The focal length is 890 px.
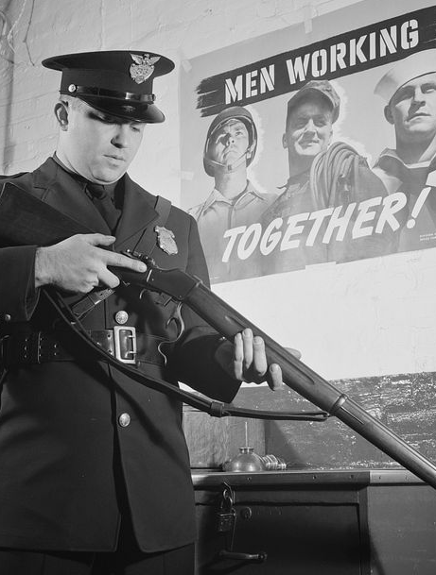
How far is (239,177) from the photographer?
8.04 feet

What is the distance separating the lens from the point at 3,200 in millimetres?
2154

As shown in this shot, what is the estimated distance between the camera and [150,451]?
6.70ft

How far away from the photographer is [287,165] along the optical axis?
244cm

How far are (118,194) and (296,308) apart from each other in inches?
22.4

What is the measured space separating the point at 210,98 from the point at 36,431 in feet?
3.39

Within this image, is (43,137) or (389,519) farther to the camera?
(43,137)

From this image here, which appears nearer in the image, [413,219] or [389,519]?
[389,519]

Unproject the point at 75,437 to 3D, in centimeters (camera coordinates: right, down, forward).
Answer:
(-32, 34, 201)

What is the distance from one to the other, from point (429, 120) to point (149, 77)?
0.74 meters

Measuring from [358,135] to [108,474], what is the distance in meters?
1.11

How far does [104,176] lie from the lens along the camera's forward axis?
2221 millimetres

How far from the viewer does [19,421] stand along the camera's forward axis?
2.03 meters

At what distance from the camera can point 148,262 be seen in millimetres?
2126

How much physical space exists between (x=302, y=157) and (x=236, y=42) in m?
0.37

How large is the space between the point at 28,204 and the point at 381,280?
3.05ft

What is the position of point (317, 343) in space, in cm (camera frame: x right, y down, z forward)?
(27, 15, 239)

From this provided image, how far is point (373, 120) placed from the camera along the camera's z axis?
2.38 meters

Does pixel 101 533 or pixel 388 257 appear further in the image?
pixel 388 257

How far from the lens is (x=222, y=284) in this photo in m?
2.43

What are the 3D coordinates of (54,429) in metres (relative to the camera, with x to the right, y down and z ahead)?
(-0.37, 0.32, 2.02)
